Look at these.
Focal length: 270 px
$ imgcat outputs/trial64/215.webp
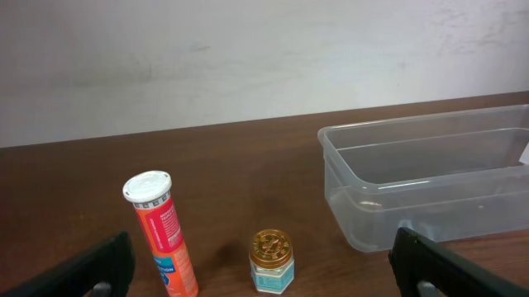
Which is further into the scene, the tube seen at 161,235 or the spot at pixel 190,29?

The spot at pixel 190,29

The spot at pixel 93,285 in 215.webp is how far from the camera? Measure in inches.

2.9 inches

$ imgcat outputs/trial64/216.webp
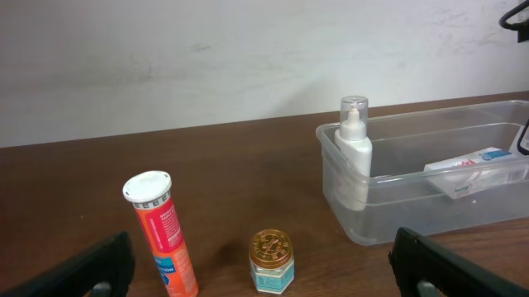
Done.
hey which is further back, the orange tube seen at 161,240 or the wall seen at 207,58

The wall

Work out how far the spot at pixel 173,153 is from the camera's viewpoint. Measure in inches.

20.5 inches

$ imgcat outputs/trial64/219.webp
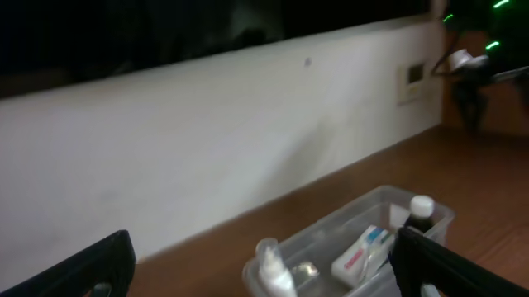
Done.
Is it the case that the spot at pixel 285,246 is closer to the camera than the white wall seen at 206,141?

Yes

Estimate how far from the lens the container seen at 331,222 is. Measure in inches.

18.0 inches

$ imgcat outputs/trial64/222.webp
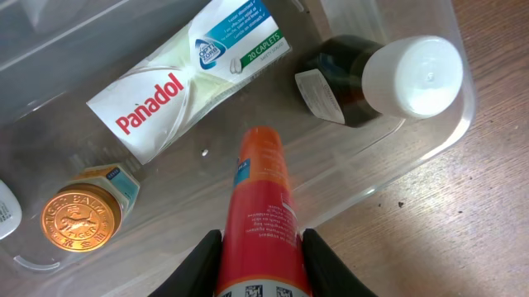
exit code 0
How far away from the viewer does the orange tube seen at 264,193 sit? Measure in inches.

3.7 inches

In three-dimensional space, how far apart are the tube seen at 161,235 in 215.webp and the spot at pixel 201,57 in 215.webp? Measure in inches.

17.0 inches

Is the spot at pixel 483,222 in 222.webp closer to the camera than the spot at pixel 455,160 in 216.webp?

Yes

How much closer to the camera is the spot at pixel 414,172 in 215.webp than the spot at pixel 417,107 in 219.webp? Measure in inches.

21.0 inches

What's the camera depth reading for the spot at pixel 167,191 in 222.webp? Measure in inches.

8.2 inches

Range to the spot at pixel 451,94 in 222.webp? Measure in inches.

3.8 inches

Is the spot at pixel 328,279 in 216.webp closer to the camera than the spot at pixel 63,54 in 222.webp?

No

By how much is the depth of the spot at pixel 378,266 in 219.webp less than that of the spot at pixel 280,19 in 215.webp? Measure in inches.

4.0 inches

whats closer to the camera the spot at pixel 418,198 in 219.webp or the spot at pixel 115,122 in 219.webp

The spot at pixel 418,198 in 219.webp

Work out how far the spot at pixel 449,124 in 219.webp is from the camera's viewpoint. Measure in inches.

38.8 inches

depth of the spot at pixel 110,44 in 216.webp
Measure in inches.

20.5 inches

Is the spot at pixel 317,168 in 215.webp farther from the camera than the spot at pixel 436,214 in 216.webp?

Yes

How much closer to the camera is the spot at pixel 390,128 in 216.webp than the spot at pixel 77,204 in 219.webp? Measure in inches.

6.4 inches

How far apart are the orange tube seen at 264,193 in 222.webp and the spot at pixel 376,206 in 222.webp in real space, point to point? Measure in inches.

6.9 inches

